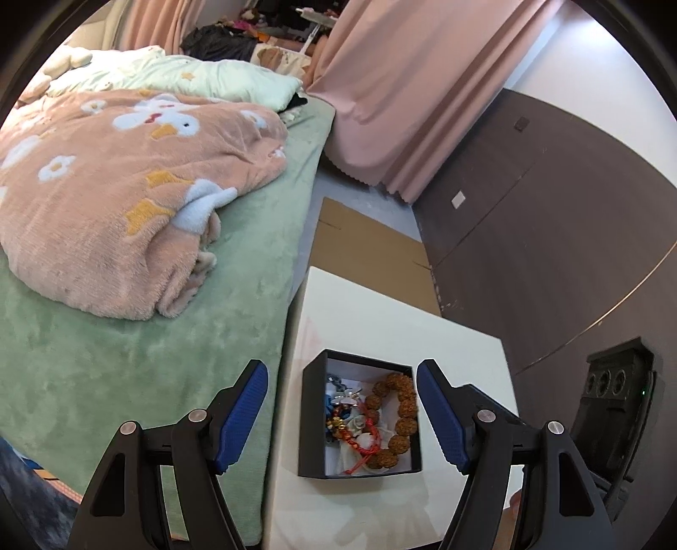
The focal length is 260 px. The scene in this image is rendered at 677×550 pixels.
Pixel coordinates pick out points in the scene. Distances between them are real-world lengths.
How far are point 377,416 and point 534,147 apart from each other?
1.327 metres

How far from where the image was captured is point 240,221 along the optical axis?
35.7 centimetres

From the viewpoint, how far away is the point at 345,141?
1.320 metres

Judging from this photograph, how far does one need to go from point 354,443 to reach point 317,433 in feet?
0.149

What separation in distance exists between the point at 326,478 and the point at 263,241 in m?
0.307

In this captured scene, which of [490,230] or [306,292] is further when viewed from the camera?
[490,230]

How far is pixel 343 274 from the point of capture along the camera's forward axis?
42.01 inches

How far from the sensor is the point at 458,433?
6.7 centimetres

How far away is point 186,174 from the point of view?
25.9 cm

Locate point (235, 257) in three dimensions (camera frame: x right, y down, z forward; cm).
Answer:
(-13.6, -4.7, 31.7)

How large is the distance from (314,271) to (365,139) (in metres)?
1.313

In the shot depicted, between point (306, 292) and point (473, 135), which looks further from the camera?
point (473, 135)

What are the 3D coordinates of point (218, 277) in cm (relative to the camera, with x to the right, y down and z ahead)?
(-14.6, -2.0, 28.8)

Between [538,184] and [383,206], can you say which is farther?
[383,206]

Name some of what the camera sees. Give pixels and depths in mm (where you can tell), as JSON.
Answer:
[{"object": "red cord bracelet", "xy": [364, 444]}, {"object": "white table", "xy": [381, 313], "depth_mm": 379}, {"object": "dark wall", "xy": [550, 232], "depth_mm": 720}, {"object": "black open box", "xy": [312, 423], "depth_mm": 207}, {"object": "pink blanket", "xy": [127, 190], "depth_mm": 190}, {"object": "brown bead bracelet", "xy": [398, 419]}]

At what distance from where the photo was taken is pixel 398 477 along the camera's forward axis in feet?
0.781

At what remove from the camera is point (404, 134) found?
1.274 meters

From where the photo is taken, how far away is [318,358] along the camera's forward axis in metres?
0.239
